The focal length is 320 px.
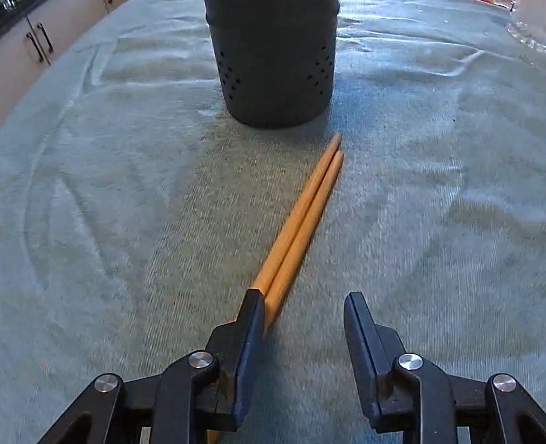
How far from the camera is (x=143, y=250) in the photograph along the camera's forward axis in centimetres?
16.1

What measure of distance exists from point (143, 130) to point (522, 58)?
38.5cm

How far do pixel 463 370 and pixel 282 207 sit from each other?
12.1 cm

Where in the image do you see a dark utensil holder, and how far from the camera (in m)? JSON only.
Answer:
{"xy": [275, 40], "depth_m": 0.142}

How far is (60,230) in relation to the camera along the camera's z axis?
175 mm

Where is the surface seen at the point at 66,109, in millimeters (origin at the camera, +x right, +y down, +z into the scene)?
(-203, -106, 248)

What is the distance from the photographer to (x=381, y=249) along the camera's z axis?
0.484ft

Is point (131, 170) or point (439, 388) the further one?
point (131, 170)

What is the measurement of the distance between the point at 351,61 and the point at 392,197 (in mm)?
137

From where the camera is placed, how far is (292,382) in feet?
0.398

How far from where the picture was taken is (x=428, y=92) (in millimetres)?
207

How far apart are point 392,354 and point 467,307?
0.070 metres

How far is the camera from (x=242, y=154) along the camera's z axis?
0.188 m

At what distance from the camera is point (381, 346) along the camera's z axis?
8.7 centimetres

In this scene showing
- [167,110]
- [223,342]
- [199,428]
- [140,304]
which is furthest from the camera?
[167,110]

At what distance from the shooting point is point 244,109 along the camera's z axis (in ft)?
0.622

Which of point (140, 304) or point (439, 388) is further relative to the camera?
point (140, 304)

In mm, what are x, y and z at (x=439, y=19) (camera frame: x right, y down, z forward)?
(188, -237, 278)
